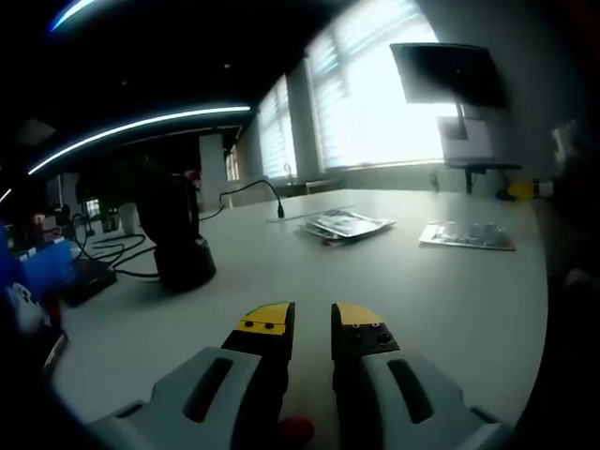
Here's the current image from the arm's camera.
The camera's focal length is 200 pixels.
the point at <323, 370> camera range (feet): 0.3
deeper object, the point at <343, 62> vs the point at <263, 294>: point at <343, 62>
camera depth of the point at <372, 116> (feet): 5.1
